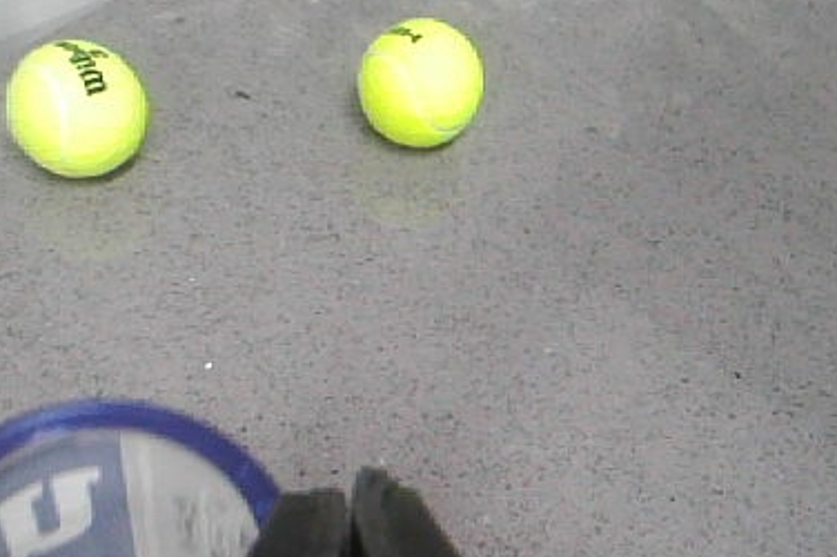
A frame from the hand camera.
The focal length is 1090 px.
Input: Teleop here, how wide is the tennis ball seen at column 74, row 103 so I can set the jaws, in m? Use a full sentence.
Output: The true width of the tennis ball seen at column 74, row 103 is 0.067 meters.
Input: Estimate the distance from the camera to the tennis ball seen at column 74, row 103. Answer in m. Use a full sentence.
Output: The camera sees the tennis ball seen at column 74, row 103 at a depth of 0.519 meters.
